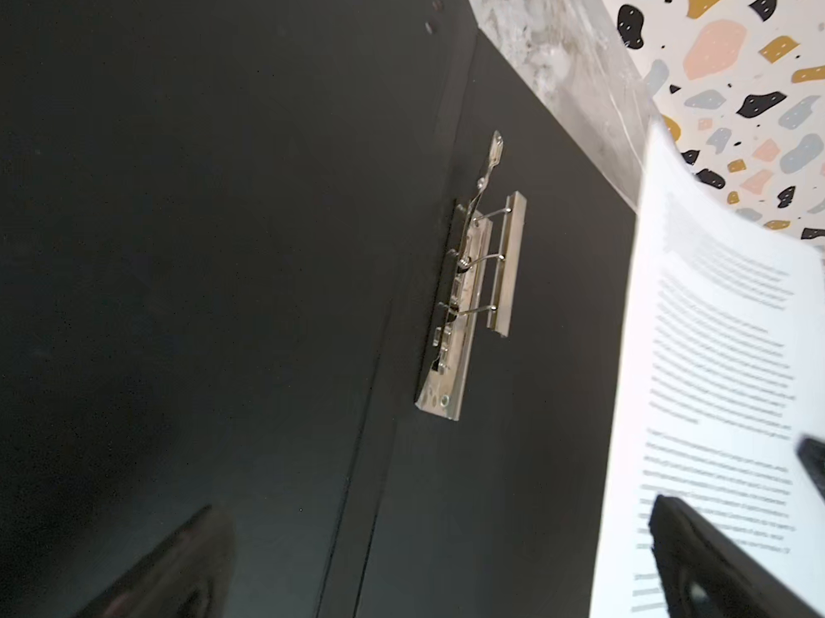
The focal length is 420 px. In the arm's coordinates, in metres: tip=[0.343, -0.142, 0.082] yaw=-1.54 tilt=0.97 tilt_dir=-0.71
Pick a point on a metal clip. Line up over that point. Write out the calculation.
Metal clip: at (454, 320)
Going straight down, the gripper lands at: (305, 483)
Gap right in the image ≈ 0.071 m
Gap up in the image ≈ 0.056 m
Image right, in the arm's axes = (cos(yaw), sin(yaw)) = (cos(-1.54), sin(-1.54)) = (0.031, -1.000)
Image up, in the arm's axes = (-sin(yaw), cos(yaw)) = (1.000, 0.031)
Move = gap right × image right + gap up × image up = 0.071 × (0.031, -1.000) + 0.056 × (1.000, 0.031) = (0.058, -0.069) m
Goal = tip + move = (0.343, -0.142) + (0.058, -0.069) = (0.401, -0.211) m
Distance to move = √(0.058² + (-0.069)²) = 0.090 m
Already lined up (within 0.02 m)? 0.090 ≥ 0.02, so no
